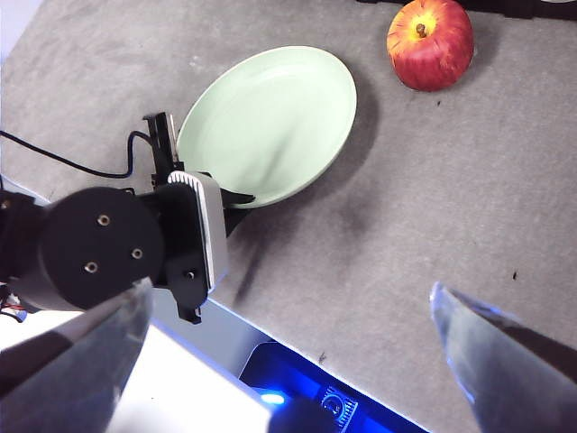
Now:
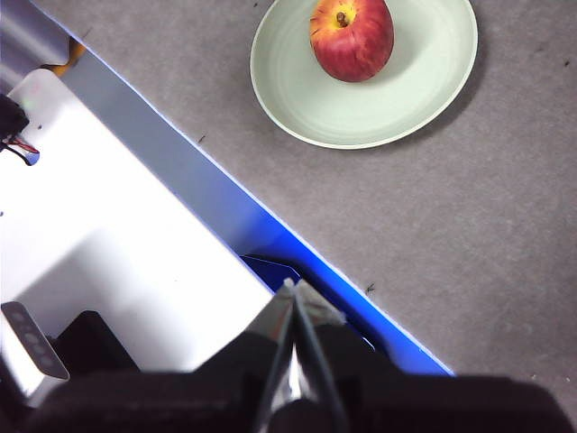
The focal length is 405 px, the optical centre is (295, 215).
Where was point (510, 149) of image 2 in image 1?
[410, 192]
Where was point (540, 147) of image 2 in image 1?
[435, 183]
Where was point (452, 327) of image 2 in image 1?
[402, 376]
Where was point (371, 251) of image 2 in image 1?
[315, 320]
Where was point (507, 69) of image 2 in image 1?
[389, 123]
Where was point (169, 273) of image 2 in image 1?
[145, 392]
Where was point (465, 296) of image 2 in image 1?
[406, 341]
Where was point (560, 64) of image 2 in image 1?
[433, 105]
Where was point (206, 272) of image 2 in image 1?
[177, 382]
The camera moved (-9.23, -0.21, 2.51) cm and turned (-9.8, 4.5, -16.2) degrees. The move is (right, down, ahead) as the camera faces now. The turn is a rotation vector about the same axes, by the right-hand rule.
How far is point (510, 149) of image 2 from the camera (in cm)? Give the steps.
In image 1: (410, 192)
Lens distortion: small
Without the rotation = (410, 192) rotated by (9.8, -4.5, 16.2) degrees = (390, 152)
Shift in x = 390 − 510 = -120 px
Pixels from centre = 390 − 295 = 95 px
Depth = (focal length × move right − pixels from centre × move ahead) ÷ shift = (405 × (-9.23) − 95 × 2.51) ÷ (-120) = (-3738.15 − 238.45) ÷ (-120) = -3976.6 ÷ (-120) = 33.1 cm
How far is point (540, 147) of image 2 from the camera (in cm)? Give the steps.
In image 1: (435, 183)
Lens distortion: small
Without the rotation = (435, 183) rotated by (9.8, -4.5, 16.2) degrees = (416, 151)
Shift in x = 416 − 540 = -124 px
Pixels from centre = 416 − 295 = 121 px
Depth = (focal length × move right − pixels from centre × move ahead) ÷ shift = (405 × (-9.23) − 121 × 2.51) ÷ (-124) = (-3738.15 − 303.71) ÷ (-124) = -4041.86 ÷ (-124) = 32.6 cm
